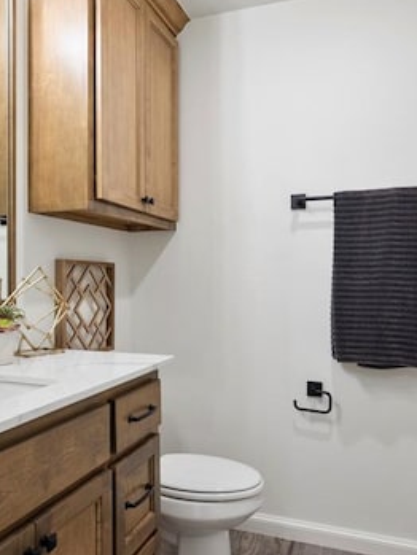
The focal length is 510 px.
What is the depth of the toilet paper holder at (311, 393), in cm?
224.2
